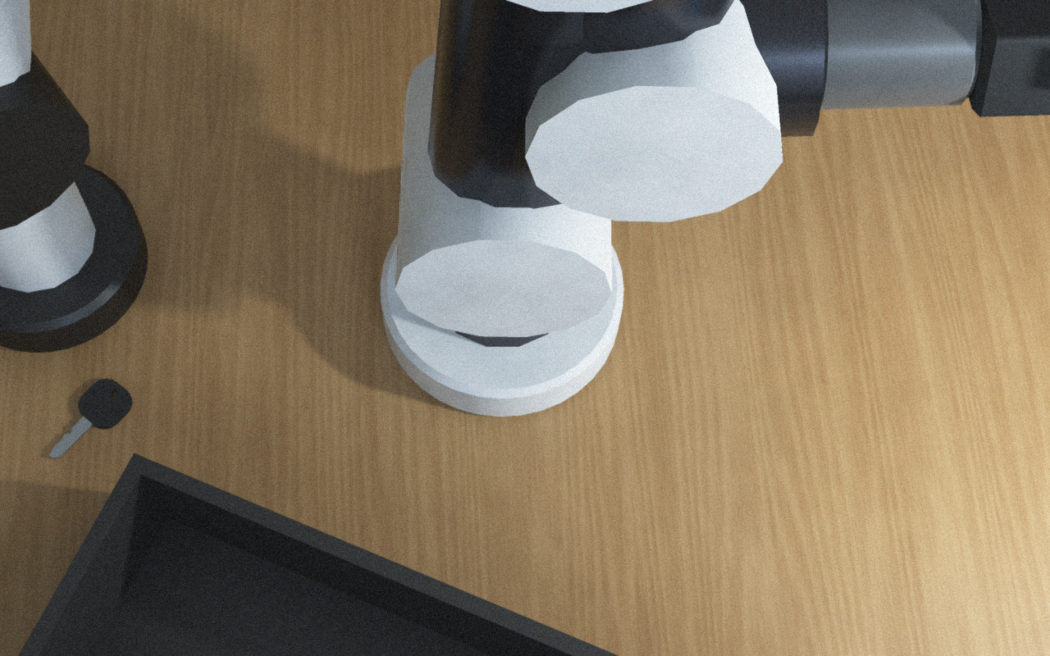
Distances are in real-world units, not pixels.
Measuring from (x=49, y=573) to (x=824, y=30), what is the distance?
507 millimetres

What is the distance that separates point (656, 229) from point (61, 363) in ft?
1.205

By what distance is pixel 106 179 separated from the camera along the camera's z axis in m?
0.882

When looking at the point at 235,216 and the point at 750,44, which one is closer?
the point at 750,44

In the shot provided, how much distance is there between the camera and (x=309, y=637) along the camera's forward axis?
798 mm

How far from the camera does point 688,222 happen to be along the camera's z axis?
0.920m

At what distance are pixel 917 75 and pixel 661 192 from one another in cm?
11.8

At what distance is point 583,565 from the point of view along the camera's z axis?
2.700ft

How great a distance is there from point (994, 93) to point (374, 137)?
1.422ft

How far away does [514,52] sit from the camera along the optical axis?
23.23 inches

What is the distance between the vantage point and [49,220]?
2.617 feet

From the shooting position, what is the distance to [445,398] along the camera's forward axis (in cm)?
85.2

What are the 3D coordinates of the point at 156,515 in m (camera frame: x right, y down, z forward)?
(-0.202, 0.102, 0.806)

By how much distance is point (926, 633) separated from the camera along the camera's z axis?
0.812 m

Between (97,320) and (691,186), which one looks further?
(97,320)

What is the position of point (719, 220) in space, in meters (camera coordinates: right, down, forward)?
(0.121, -0.067, 0.921)

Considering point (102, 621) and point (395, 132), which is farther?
point (395, 132)
